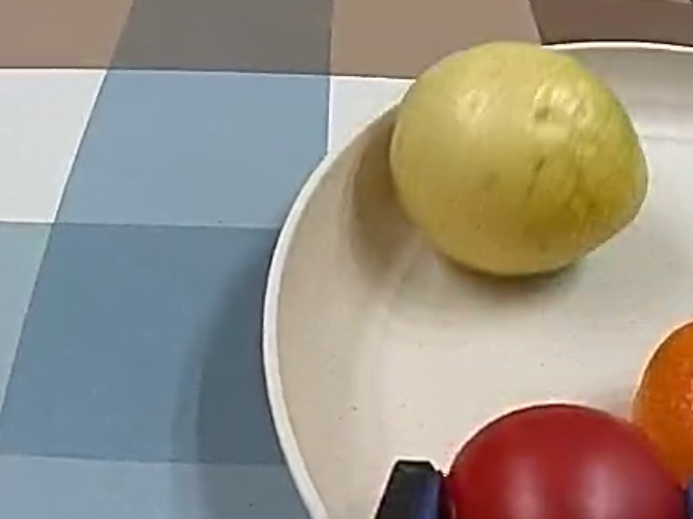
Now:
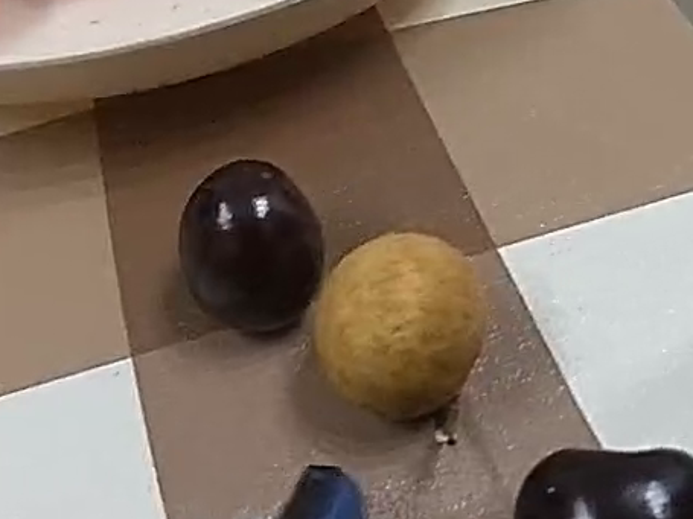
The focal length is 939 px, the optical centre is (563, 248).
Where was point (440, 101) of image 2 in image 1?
out of view
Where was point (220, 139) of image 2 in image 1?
out of view
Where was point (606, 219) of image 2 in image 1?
out of view
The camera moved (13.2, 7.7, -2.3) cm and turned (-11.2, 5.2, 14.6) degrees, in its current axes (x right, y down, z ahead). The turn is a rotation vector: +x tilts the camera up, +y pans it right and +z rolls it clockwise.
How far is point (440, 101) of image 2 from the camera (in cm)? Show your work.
Match in image 1: out of view, so can't triangulate
Depth ~ 18.6 cm
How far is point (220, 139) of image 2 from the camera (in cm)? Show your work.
Match in image 1: out of view, so can't triangulate
Depth ~ 17.4 cm
